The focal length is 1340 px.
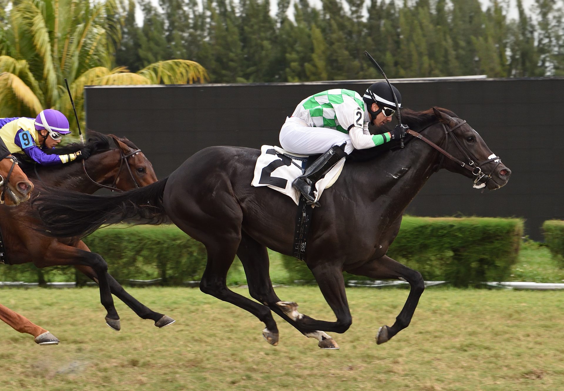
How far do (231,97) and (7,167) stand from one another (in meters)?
11.8

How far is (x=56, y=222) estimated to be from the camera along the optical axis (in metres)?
10.1

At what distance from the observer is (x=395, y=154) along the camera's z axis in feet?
30.2

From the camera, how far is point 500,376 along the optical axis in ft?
29.5

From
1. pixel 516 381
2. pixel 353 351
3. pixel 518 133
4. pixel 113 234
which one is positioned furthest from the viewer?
pixel 518 133

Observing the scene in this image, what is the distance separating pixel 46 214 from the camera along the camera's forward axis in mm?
10031

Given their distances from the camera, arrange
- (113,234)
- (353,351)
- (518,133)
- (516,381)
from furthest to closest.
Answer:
(518,133)
(113,234)
(353,351)
(516,381)

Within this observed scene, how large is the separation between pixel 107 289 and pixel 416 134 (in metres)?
3.08

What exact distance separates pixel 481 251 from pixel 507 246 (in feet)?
1.01

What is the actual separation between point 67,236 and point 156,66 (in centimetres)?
2188

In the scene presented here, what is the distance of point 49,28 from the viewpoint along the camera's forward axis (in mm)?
29437

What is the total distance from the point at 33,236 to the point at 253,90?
10.6 meters

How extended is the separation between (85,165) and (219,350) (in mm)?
2152

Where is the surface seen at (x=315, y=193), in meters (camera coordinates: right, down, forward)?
(0.22, -0.01, 8.79)

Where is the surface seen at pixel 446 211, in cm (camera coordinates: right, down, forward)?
(248, 24, 2022)

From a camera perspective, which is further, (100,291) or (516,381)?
(100,291)

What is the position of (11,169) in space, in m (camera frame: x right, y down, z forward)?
(-1.84, -0.17, 9.08)

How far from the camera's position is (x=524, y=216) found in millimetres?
20344

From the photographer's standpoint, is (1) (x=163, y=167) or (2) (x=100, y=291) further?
(1) (x=163, y=167)

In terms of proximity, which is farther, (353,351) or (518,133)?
(518,133)

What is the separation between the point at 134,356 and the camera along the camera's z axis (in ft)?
33.2

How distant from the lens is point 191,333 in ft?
37.4

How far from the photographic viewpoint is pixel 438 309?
13.2 metres
